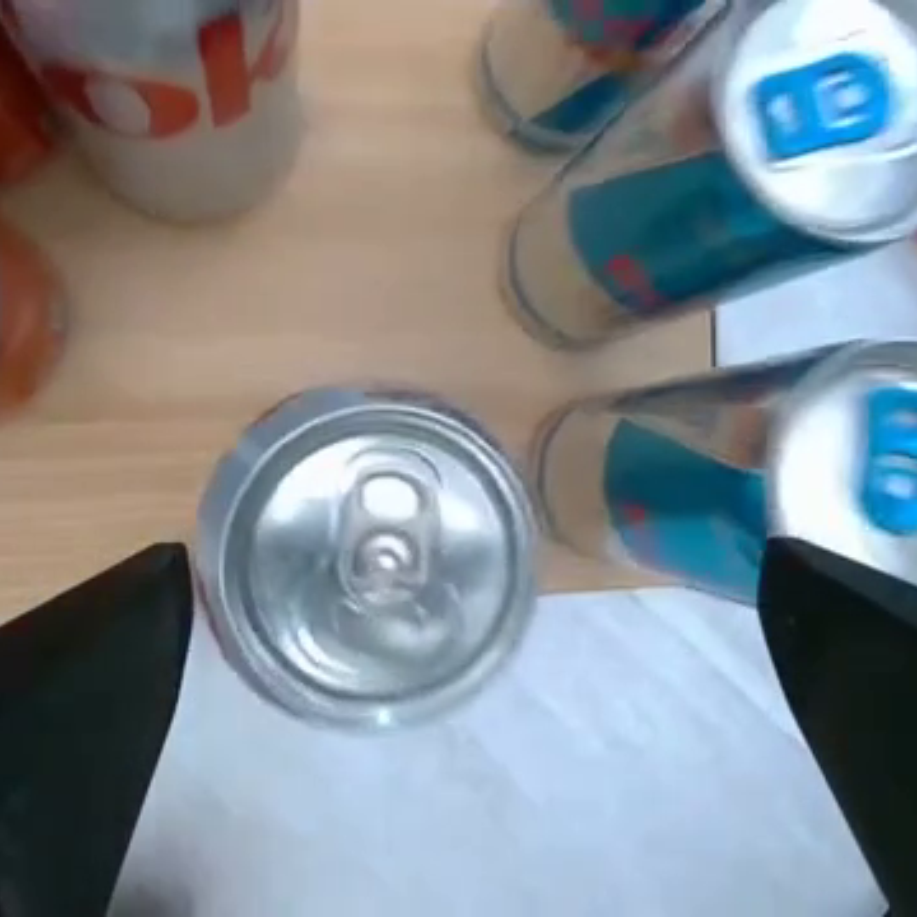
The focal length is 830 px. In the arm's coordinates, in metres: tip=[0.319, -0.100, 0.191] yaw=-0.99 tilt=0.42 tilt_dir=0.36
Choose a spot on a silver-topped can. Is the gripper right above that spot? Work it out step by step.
Silver-topped can: at (378, 551)
Spot straight below the gripper: (380, 537)
Gap right in the image ≈ -0.011 m
Gap up in the image ≈ 0.005 m
Image right, in the arm's axes = (cos(yaw), sin(yaw)) = (cos(-0.99), sin(-0.99)) = (0.549, -0.836)
Image up, in the arm's axes = (-sin(yaw), cos(yaw)) = (0.836, 0.549)
Move = gap right × image right + gap up × image up = -0.011 × (0.549, -0.836) + 0.005 × (0.836, 0.549) = (-0.002, 0.012) m
Goal = tip + move = (0.319, -0.100) + (-0.002, 0.012) = (0.317, -0.088) m
Distance to move = √((-0.002)² + 0.012²) = 0.012 m
Lined up (within 0.02 m)? 0.012 < 0.02, so yes
